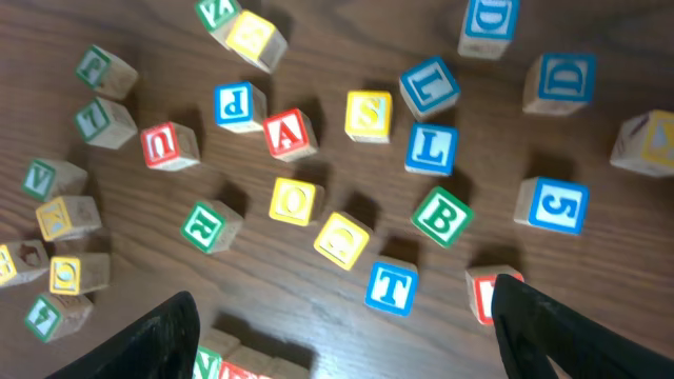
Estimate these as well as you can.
Shift the hand to face the red-faced cube near column 289, row 132: how much over and up or down, in m? -> left by 0.033, then up by 0.005
can u tell if the green-faced cube near column 214, row 222 is left or right of gripper -> left
Report fingertip-to-blue-rimmed cube near column 551, row 208 range. In m, please. Digits only. -> 0.177
